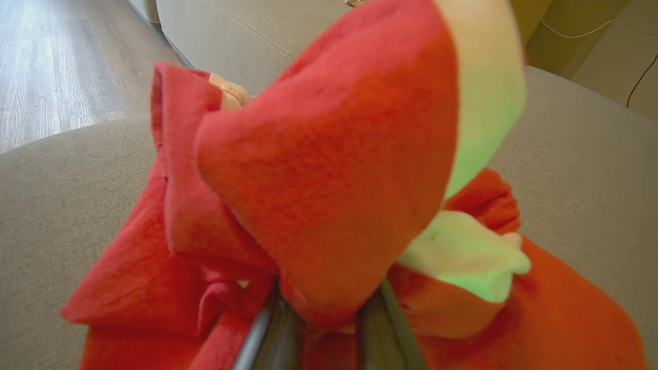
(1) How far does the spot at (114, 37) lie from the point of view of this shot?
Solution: 50.3 inches
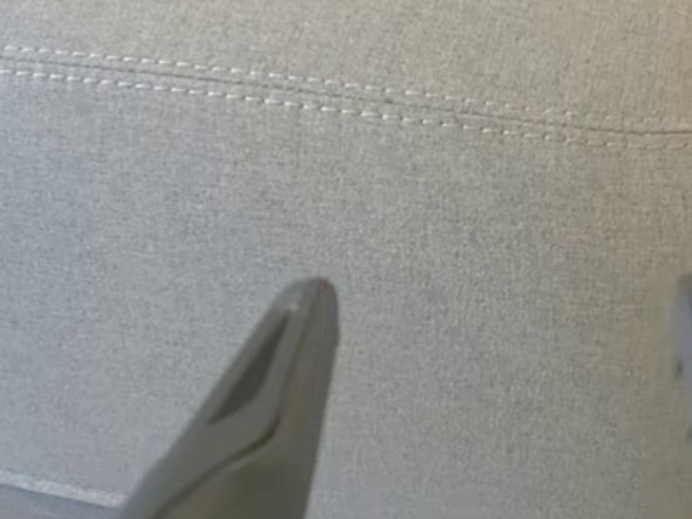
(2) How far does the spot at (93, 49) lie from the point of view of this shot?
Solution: 12.4 inches
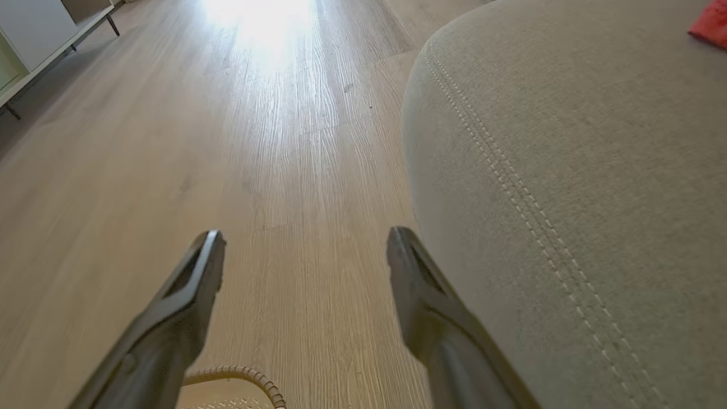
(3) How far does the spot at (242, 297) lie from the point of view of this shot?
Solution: 25.2 inches
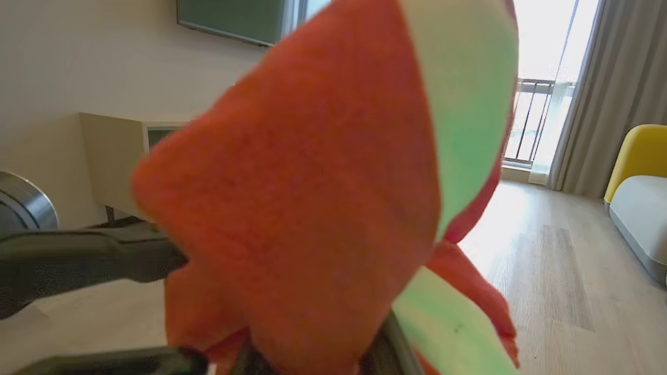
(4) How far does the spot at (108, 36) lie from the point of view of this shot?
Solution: 52.3 inches
